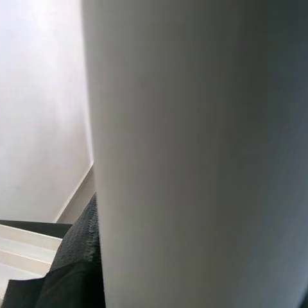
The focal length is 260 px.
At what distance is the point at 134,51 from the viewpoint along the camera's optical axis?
5.5cm

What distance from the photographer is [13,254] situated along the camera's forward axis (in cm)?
46.2

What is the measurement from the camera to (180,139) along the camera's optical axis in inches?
1.91

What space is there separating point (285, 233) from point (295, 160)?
0.047 ft

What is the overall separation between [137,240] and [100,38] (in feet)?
0.186

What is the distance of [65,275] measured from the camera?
0.058m

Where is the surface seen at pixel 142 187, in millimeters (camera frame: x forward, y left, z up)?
(53, 2, -7)

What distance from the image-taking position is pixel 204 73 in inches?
1.80

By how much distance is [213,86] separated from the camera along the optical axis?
0.149ft

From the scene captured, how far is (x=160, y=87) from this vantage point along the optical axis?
50 millimetres

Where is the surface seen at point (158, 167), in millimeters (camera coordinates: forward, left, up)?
(51, -1, -3)

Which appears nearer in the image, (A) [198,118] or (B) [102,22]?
(A) [198,118]

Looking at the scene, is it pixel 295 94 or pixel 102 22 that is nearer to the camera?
pixel 295 94

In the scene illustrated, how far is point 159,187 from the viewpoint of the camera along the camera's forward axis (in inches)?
2.00

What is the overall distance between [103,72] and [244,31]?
3.7 centimetres

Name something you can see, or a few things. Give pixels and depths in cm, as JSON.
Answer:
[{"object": "leg", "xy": [215, 154], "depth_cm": 4.7}]

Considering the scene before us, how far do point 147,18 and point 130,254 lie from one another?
4.9cm
